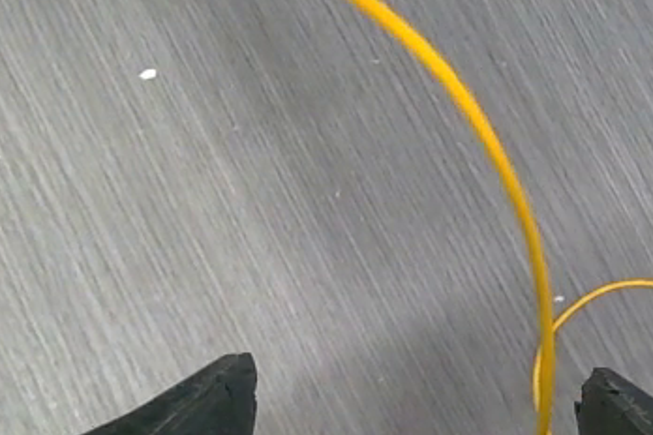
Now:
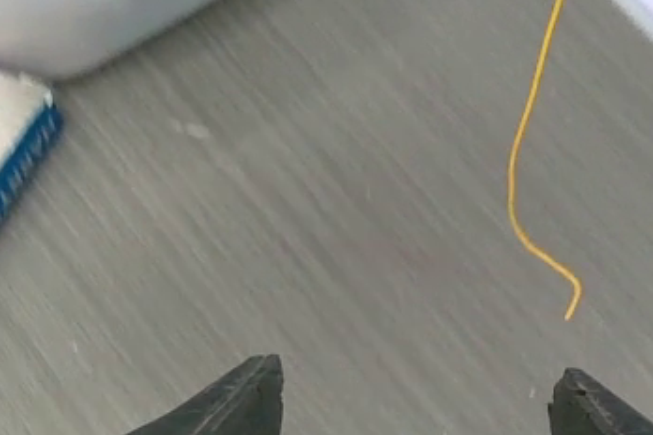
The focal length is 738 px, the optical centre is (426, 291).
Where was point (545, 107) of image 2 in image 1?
out of view
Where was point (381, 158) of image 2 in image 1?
out of view
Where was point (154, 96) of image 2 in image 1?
out of view
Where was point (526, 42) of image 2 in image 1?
out of view
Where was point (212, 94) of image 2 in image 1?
out of view
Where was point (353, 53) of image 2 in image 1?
out of view
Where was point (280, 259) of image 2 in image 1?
out of view
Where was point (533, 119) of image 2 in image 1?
out of view
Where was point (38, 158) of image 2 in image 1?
out of view
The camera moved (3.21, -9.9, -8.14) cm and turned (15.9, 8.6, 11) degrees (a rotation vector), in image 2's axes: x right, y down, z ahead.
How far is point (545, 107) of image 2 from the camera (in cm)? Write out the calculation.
In image 1: out of view, so can't triangulate
Depth ≈ 50.2 cm
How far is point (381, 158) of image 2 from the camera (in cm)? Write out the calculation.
In image 1: out of view, so can't triangulate
Depth ≈ 46.0 cm
